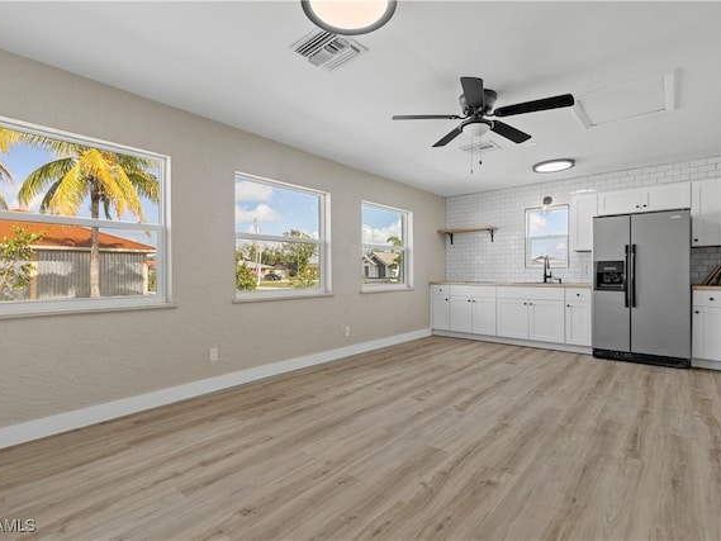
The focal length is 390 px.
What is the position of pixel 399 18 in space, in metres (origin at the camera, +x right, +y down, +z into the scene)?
(0.22, -1.43, 2.19)

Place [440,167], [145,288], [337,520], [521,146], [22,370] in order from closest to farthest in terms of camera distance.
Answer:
[337,520] < [22,370] < [145,288] < [521,146] < [440,167]

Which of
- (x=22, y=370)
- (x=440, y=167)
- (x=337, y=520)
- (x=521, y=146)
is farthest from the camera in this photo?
(x=440, y=167)

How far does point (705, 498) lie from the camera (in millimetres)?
1908

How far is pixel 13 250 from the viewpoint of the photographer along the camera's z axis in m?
2.57

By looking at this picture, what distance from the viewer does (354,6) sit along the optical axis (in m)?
1.90

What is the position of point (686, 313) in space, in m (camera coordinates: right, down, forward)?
(3.69, 0.49, 4.46)

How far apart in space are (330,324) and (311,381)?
1043 millimetres

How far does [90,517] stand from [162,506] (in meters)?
0.30

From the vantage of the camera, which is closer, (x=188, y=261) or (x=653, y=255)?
(x=188, y=261)

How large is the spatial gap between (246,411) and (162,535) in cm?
141

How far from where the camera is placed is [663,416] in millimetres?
2989

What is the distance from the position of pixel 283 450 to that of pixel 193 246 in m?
1.98

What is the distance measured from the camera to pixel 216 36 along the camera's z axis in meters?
2.34

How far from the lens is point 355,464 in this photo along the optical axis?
224cm

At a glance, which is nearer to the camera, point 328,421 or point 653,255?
point 328,421

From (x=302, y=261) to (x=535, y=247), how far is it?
3840mm

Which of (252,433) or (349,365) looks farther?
(349,365)

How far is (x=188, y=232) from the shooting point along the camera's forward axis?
11.2ft

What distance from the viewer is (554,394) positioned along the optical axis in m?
3.50

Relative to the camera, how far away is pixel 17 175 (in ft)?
8.55

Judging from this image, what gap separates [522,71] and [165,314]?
3338 millimetres

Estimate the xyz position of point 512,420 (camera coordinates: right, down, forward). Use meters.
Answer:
(1.13, 1.11, 2.90)
